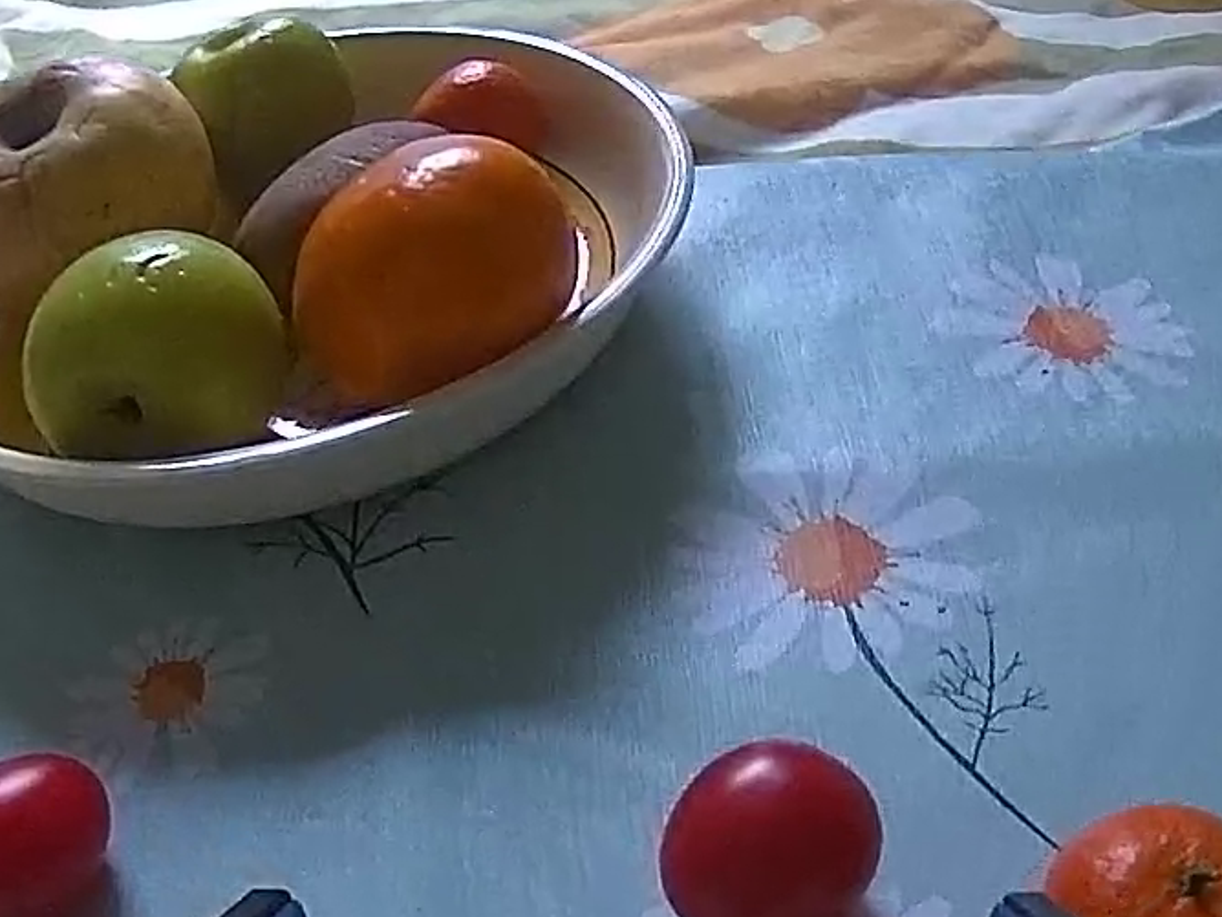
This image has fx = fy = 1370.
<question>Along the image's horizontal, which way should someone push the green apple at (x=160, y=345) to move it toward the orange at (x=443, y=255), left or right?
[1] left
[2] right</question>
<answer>2</answer>
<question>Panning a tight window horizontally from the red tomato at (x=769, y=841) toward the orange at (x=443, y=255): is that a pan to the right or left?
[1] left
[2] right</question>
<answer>1</answer>
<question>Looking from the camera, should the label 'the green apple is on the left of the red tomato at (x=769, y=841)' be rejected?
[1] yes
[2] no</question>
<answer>2</answer>
